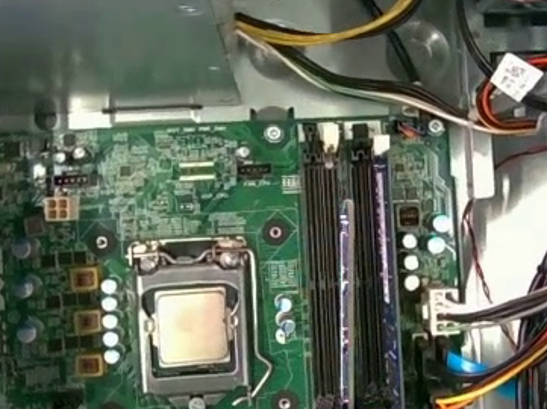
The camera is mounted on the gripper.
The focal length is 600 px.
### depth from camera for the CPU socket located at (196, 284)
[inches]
10.1 in

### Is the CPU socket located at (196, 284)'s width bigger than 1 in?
Yes

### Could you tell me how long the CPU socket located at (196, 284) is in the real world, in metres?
0.067 m

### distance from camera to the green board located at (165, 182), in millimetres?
263 mm

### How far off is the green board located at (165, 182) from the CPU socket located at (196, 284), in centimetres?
4.6 cm

